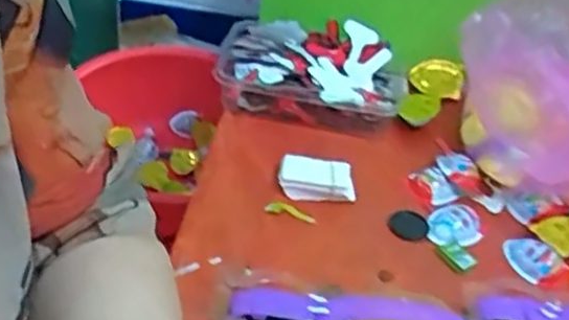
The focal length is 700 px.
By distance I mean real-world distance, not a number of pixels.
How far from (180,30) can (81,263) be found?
1.469 metres

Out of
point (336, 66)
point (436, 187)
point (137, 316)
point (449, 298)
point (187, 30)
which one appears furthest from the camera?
point (187, 30)

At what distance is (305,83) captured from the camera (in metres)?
0.636

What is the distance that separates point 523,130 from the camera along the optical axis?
54.7 centimetres

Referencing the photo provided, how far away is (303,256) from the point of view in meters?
0.517

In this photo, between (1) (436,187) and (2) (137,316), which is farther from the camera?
(1) (436,187)

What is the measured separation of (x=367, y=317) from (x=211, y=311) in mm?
96

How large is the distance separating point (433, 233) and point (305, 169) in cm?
11.0

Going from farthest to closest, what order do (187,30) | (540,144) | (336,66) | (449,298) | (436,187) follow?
(187,30)
(336,66)
(436,187)
(540,144)
(449,298)

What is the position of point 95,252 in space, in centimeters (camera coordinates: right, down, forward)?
(-8.7, 4.3, 32.6)

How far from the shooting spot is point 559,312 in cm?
46.6

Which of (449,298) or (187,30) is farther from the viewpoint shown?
(187,30)

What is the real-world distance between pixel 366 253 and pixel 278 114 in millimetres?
182

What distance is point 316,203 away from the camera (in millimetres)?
555

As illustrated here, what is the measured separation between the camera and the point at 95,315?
303 millimetres

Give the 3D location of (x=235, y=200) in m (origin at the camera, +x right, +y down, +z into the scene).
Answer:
(-0.039, 0.032, 0.559)

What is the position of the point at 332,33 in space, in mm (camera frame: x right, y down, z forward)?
(46, -122, 681)

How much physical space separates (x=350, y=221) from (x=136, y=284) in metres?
0.252

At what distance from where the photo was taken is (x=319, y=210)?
550 millimetres

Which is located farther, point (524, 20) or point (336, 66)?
point (336, 66)

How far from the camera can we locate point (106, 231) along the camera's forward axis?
33.9 centimetres

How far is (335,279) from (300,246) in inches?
1.63

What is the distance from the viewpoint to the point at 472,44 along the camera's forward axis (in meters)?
0.611
